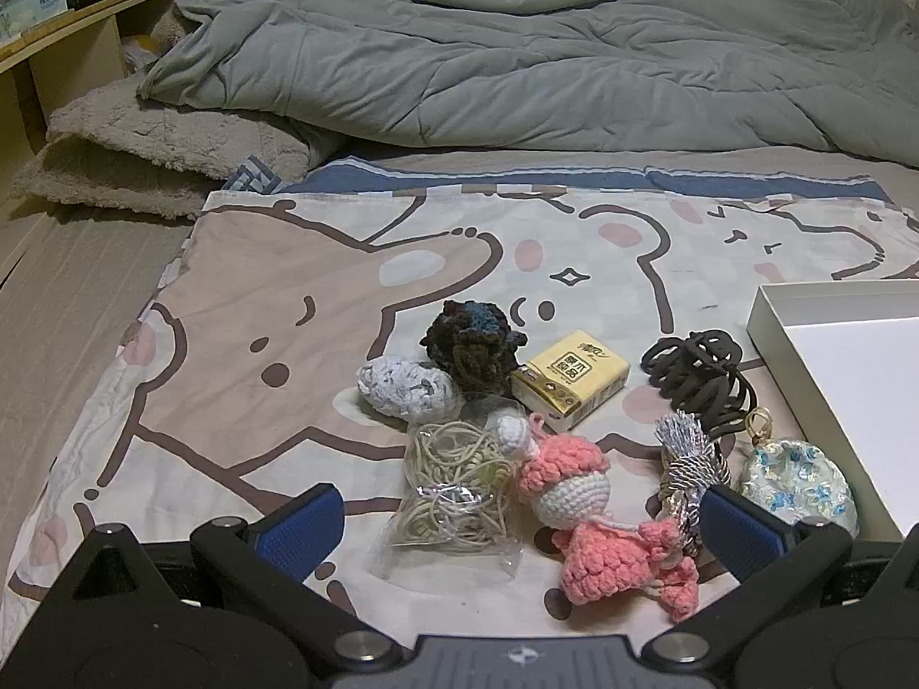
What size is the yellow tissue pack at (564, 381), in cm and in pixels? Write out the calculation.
True size ≈ 7.6 cm
Opposite edges: (529, 409), (608, 348)
Apparent size = √((608 − 529)² + (409 − 348)²) = 100 px
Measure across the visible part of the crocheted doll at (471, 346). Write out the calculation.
True size ≈ 6.2 cm
Opposite edges: (458, 387), (486, 303)
Apparent size = √((486 − 458)² + (387 − 303)²) = 89 px
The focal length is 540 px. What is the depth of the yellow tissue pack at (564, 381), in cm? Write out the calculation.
Distance from the camera = focal length × true size ÷ apparent size = 540 × 7.6 ÷ 100 = 41.0 cm
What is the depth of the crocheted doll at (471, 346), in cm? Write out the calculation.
Distance from the camera = focal length × true size ÷ apparent size = 540 × 6.2 ÷ 89 = 37.6 cm
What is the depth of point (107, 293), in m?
0.489
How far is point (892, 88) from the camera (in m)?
0.812
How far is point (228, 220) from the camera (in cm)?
51.9
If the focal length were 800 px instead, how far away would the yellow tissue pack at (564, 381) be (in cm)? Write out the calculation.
Distance from the camera = focal length × true size ÷ apparent size = 800 × 7.6 ÷ 100 = 60.8 cm
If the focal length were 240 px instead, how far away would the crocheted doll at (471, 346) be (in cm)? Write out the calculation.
Distance from the camera = focal length × true size ÷ apparent size = 240 × 6.2 ÷ 89 = 16.7 cm
